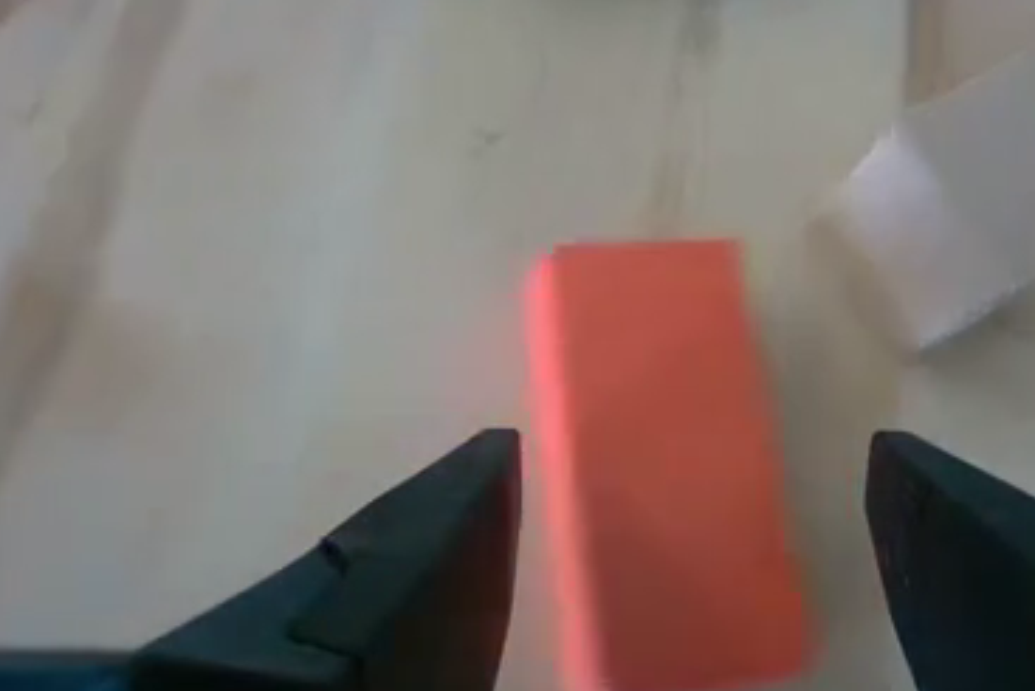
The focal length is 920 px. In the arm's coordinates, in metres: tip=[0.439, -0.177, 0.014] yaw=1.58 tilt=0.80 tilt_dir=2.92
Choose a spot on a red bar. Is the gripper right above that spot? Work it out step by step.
Red bar: at (664, 472)
Spot straight below the gripper: (687, 497)
Offset right in the picture ≈ -0.003 m
Offset up in the picture ≈ 0.003 m
Picture right, in the arm's axes = (cos(yaw), sin(yaw)) = (cos(1.58), sin(1.58)) = (-0.009, 1.000)
Picture up, in the arm's axes = (-sin(yaw), cos(yaw)) = (-1.000, -0.009)
Move = offset right * picture right + offset up * picture up = -0.003 * (-0.009, 1.000) + 0.003 * (-1.000, -0.009) = (-0.003, -0.003) m
Target = tip + move = (0.439, -0.177) + (-0.003, -0.003) = (0.436, -0.180) m
Length of the move = sqrt((-0.003)^2 + (-0.003)^2) = 0.004 m
Lined up (within 0.02 m)? 0.004 < 0.02, so yes
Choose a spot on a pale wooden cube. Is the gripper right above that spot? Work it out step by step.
Pale wooden cube: at (968, 232)
Spot straight below the gripper: (687, 497)
Offset right in the picture ≈ 0.043 m
Offset up in the picture ≈ 0.042 m
Picture right, in the arm's axes = (cos(yaw), sin(yaw)) = (cos(1.58), sin(1.58)) = (-0.009, 1.000)
Picture up, in the arm's axes = (-sin(yaw), cos(yaw)) = (-1.000, -0.009)
Move = offset right * picture right + offset up * picture up = 0.043 * (-0.009, 1.000) + 0.042 * (-1.000, -0.009) = (-0.042, 0.043) m
Target = tip + move = (0.439, -0.177) + (-0.042, 0.043) = (0.397, -0.134) m
Length of the move = sqrt((-0.042)^2 + 0.043^2) = 0.060 m
Lined up (within 0.02 m)? 0.060 >= 0.02, so no
